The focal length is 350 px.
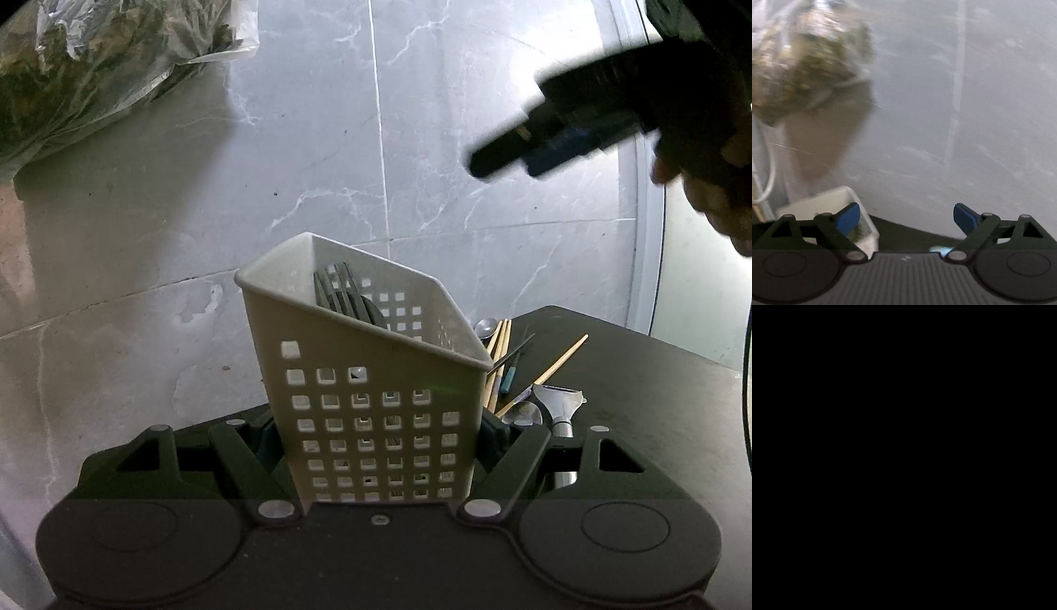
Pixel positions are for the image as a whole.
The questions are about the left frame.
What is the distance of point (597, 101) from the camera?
3.91 inches

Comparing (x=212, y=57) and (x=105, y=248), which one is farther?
(x=105, y=248)

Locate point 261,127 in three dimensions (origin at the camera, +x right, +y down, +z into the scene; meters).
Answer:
(-0.105, -0.171, 0.267)

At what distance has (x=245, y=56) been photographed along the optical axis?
207 mm

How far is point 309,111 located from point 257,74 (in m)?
0.06

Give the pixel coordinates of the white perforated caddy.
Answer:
[376, 413]

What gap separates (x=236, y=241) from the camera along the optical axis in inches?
11.28

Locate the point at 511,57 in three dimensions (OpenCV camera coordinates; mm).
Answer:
(192, -381, 379)

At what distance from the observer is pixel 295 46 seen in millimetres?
254

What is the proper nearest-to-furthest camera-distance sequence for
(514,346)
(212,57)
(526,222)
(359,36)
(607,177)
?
(212,57)
(359,36)
(514,346)
(526,222)
(607,177)

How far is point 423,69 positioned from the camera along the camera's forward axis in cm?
32.5

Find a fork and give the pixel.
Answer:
(340,294)

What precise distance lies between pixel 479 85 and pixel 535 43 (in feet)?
0.64

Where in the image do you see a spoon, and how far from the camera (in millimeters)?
(486, 326), 466 millimeters

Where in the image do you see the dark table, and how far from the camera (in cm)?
(658,376), 31.1 cm

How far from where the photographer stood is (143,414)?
27.5 cm

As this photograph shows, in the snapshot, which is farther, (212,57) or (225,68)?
(225,68)

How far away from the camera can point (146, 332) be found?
26.2cm

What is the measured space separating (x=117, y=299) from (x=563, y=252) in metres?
0.63

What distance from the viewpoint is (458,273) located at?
0.43 metres

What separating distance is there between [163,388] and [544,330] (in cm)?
47.4
